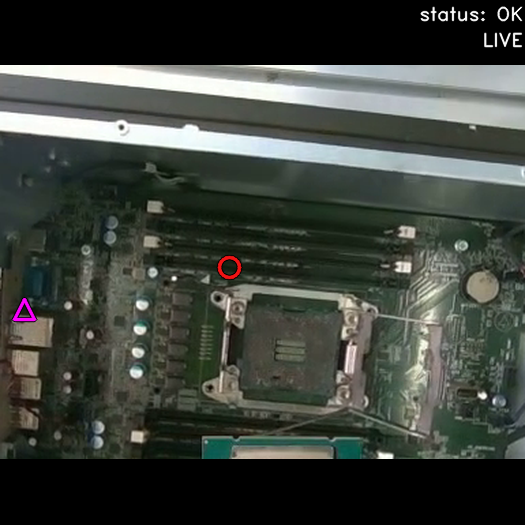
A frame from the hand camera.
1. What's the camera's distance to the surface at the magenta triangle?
31.3 centimetres
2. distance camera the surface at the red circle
33.1 centimetres
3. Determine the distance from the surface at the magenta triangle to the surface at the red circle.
12.4 centimetres
